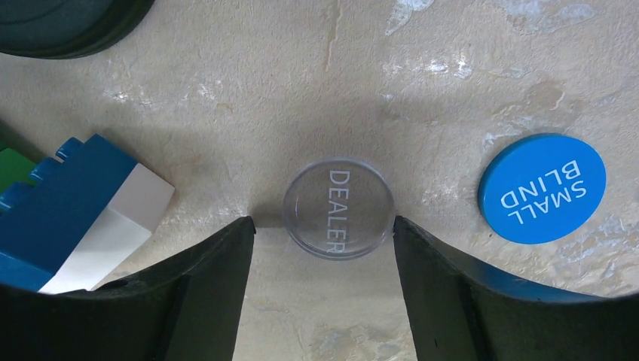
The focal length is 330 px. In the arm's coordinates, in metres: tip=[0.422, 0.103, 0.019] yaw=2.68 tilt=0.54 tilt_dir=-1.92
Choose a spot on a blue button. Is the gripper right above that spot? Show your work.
Blue button: at (542, 184)
Where the gripper would land: (322, 236)
Error right in the image ≈ 0.093 m
Error up in the image ≈ 0.028 m
Image right, in the arm's axes = (cos(yaw), sin(yaw)) = (cos(2.68), sin(2.68)) = (-0.895, 0.445)
Image up, in the arm's axes = (-sin(yaw), cos(yaw)) = (-0.445, -0.895)
Move = error right × image right + error up × image up = 0.093 × (-0.895, 0.445) + 0.028 × (-0.445, -0.895) = (-0.096, 0.016) m
New position = tip + move = (0.422, 0.103) + (-0.096, 0.016) = (0.326, 0.119) m
Length of the move = √((-0.096)² + 0.016²) = 0.097 m
Lined up (within 0.02 m)? 0.097 ≥ 0.02, so no
